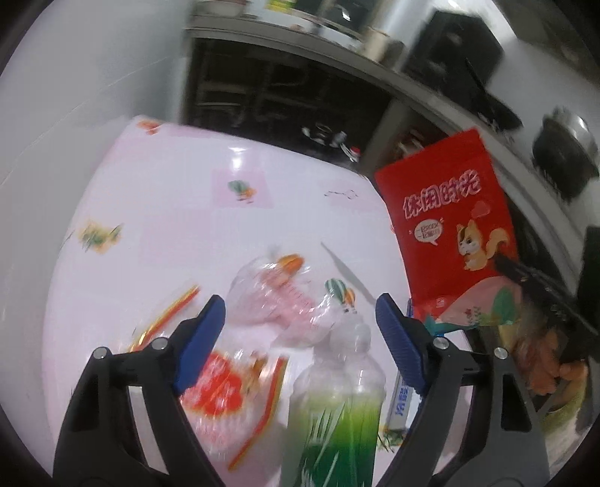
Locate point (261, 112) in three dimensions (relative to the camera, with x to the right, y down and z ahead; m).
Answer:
(-0.254, -0.776, 1.264)

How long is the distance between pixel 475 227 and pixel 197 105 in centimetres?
159.4

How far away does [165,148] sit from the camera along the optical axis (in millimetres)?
354

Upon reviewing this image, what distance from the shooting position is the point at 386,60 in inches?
45.08

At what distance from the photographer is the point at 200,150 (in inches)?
15.10

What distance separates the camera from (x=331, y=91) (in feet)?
3.924

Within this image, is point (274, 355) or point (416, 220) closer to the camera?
point (274, 355)

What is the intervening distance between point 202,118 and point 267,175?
1.298m

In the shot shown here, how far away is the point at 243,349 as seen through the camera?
7.88 inches

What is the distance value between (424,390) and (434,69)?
1.491 metres

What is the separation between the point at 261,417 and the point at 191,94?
141.8 cm

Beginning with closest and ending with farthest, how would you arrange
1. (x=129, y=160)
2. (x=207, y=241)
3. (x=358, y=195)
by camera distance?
1. (x=207, y=241)
2. (x=129, y=160)
3. (x=358, y=195)

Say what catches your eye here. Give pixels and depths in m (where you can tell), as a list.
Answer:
- crumpled clear wrapper (278, 296)
- bag (454, 229): 0.204 m
- green-labelled plastic bottle (338, 416): 0.131 m

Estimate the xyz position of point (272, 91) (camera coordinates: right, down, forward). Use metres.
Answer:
(-0.180, -0.866, 1.157)

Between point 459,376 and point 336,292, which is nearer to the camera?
point 459,376

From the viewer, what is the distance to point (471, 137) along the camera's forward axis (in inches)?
6.74

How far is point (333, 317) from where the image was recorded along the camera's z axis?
260 millimetres

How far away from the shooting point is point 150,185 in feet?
0.942
